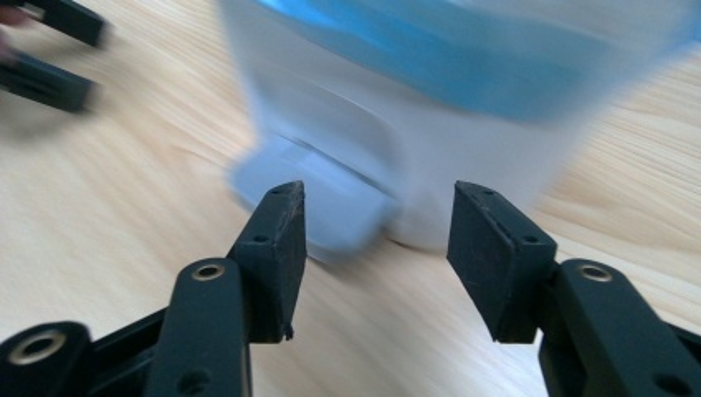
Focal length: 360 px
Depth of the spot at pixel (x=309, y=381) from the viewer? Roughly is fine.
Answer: Around 5 in.
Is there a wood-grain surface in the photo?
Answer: Yes, there is.
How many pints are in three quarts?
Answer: Six pints.
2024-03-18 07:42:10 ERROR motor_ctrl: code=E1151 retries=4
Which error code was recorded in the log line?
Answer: The log line recorded error code E1151.
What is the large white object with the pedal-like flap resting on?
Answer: A wood-grain surface.
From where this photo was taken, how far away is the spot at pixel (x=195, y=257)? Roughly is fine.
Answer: Around 6 in.
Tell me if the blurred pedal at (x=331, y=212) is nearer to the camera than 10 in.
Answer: Yes.
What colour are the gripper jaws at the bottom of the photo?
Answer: The gripper jaws are black.
